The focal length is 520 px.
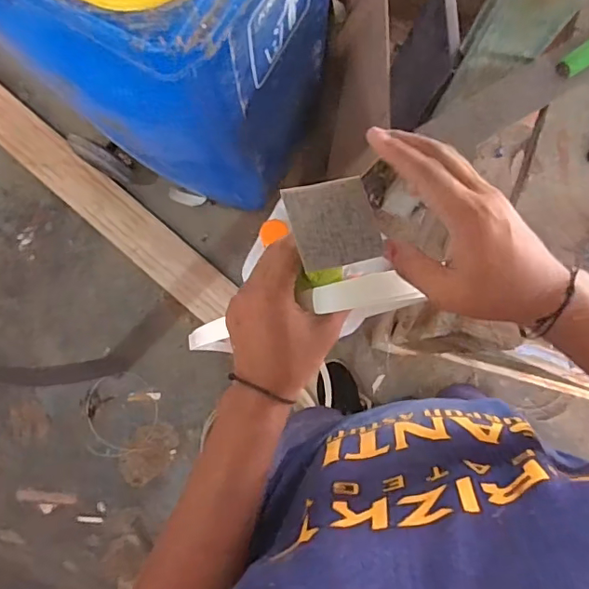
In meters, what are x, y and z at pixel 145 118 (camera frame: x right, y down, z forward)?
(-0.273, -0.330, 0.948)

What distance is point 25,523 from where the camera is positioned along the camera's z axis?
4.526ft

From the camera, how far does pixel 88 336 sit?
1.41 m

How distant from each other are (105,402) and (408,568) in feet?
4.21

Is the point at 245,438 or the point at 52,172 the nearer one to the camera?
the point at 245,438

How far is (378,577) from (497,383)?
1222 millimetres

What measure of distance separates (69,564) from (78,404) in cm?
38.9

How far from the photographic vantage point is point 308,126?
1.35 meters

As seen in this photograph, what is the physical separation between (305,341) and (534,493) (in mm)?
181

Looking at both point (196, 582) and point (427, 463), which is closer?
point (427, 463)

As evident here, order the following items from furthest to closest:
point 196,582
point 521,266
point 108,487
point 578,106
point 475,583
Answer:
point 108,487
point 578,106
point 196,582
point 521,266
point 475,583

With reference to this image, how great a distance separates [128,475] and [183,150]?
83.5cm

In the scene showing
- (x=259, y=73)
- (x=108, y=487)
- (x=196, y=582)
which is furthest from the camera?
(x=108, y=487)

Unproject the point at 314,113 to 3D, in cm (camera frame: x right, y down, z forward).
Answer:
(5.4, -47.9, 132.4)

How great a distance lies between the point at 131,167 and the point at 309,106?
506mm

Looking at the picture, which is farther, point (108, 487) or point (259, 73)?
point (108, 487)

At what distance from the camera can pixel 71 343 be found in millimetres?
1406

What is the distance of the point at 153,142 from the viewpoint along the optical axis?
3.512 feet

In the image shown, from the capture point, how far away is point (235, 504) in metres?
0.38

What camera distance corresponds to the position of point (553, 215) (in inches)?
23.38

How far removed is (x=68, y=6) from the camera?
47.0cm

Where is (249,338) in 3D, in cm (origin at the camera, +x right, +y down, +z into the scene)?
(-3.2, 3.1, 39.3)

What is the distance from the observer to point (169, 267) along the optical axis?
1.41 m
